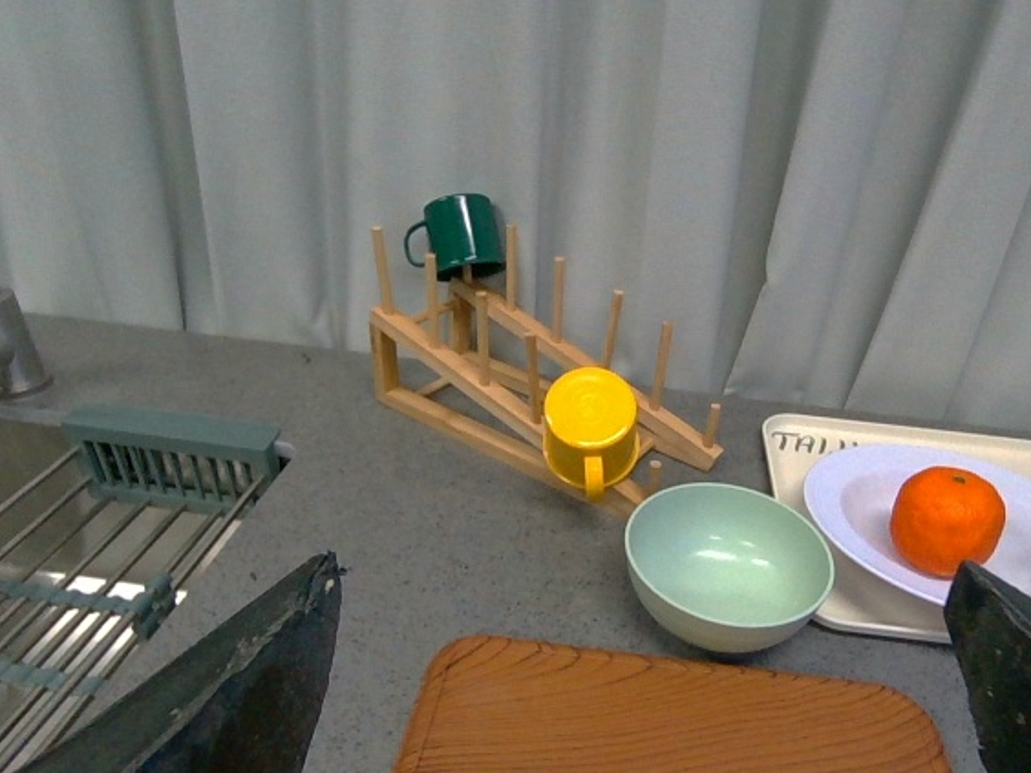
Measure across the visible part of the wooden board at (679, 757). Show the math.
Real size ~ 30.6 cm
Opposite edges: (401, 757), (945, 757)
Size in pixels = 945 - 401 = 544 px
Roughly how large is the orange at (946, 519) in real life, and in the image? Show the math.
Real size ~ 8.0 cm
Opposite edges: (921, 571), (971, 471)
Size in pixels = sqrt((971 - 921)**2 + (571 - 471)**2) = 112 px
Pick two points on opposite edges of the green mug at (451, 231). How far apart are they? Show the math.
Real size ~ 7.3 cm
Opposite edges: (448, 196), (456, 273)
Size in pixels = sqrt((456 - 448)**2 + (273 - 196)**2) = 77 px
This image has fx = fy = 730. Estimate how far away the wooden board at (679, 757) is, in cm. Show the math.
Distance from the camera = focal length * real size / size in pixels = 730 * 30.6 / 544 = 41.1 cm
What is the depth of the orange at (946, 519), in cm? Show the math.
Distance from the camera = focal length * real size / size in pixels = 730 * 8.0 / 112 = 52.1 cm
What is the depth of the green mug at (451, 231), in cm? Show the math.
Distance from the camera = focal length * real size / size in pixels = 730 * 7.3 / 77 = 69.2 cm
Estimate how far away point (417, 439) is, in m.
0.67
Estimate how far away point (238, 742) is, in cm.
7.4
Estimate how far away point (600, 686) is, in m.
0.44
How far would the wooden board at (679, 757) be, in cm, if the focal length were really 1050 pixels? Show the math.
Distance from the camera = focal length * real size / size in pixels = 1050 * 30.6 / 544 = 59.1 cm
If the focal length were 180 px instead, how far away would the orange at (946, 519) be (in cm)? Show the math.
Distance from the camera = focal length * real size / size in pixels = 180 * 8.0 / 112 = 12.9 cm
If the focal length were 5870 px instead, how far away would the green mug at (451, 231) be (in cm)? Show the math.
Distance from the camera = focal length * real size / size in pixels = 5870 * 7.3 / 77 = 556.5 cm
